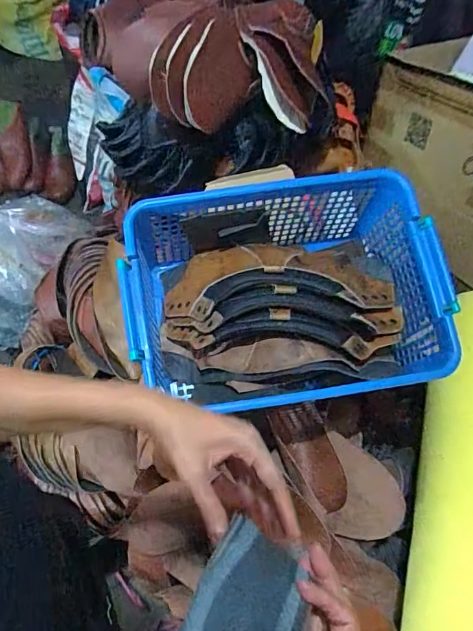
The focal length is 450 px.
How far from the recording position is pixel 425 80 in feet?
3.200

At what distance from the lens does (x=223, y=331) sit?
65.3cm

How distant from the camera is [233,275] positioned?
0.687m

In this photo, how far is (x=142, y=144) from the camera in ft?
3.146

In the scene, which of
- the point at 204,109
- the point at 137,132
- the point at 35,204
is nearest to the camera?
the point at 204,109

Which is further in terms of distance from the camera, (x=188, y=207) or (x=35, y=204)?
(x=35, y=204)

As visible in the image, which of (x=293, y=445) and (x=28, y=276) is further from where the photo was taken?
(x=28, y=276)

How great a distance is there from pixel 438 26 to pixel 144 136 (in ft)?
2.743

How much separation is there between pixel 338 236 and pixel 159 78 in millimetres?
407

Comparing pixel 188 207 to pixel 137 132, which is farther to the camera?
pixel 137 132

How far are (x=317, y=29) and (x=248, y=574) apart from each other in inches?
35.94

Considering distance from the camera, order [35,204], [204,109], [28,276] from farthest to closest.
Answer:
[35,204], [28,276], [204,109]

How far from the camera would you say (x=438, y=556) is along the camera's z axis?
0.901 m

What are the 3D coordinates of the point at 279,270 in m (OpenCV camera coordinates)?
(0.058, -0.061, 0.658)

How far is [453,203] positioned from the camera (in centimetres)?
99.9

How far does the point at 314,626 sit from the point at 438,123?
3.158 ft

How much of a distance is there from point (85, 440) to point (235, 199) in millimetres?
620

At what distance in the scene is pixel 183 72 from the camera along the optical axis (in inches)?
32.14

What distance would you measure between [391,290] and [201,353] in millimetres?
301

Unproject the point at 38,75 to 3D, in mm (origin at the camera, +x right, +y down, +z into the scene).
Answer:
(-777, -920, 1795)

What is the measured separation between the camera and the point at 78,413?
369mm

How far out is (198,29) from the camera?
31.93 inches

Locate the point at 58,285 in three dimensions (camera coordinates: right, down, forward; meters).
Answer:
(-0.422, -0.067, 1.043)
